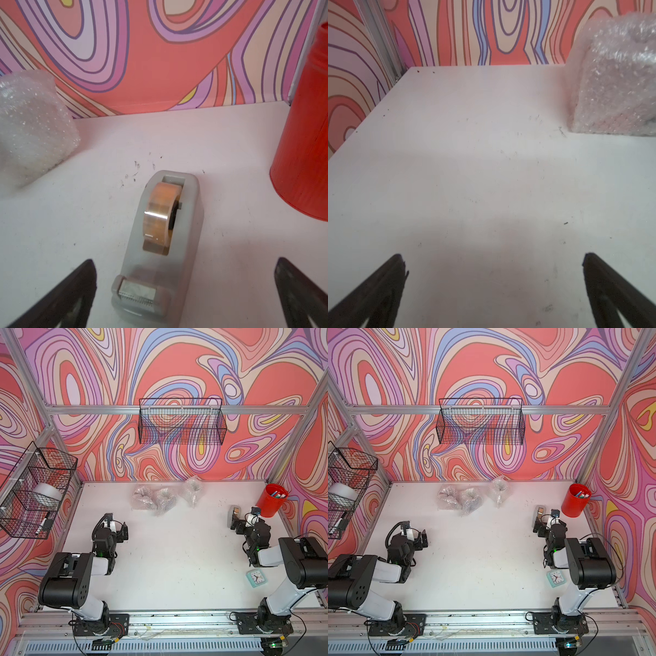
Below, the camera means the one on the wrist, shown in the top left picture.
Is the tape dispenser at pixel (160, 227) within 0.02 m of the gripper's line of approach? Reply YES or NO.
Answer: NO
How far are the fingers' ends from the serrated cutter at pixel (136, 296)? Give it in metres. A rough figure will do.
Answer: 0.06 m
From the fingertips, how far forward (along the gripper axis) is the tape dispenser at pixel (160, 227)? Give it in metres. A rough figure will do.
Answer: 0.05 m
